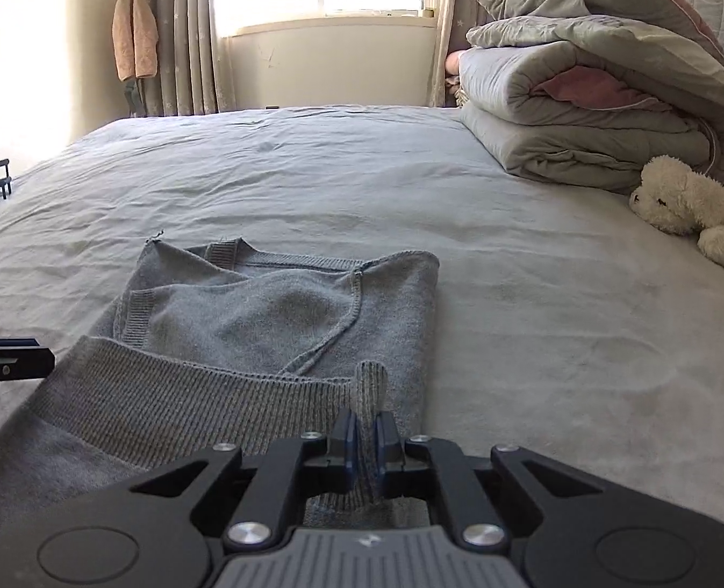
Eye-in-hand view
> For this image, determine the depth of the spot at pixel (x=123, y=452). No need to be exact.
140 mm
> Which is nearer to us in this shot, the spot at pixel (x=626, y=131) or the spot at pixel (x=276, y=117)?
The spot at pixel (x=626, y=131)
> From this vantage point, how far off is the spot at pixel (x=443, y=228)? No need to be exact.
420 mm
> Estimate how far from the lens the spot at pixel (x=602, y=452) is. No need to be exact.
179 mm
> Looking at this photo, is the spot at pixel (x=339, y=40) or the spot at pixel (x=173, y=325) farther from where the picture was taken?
The spot at pixel (x=339, y=40)
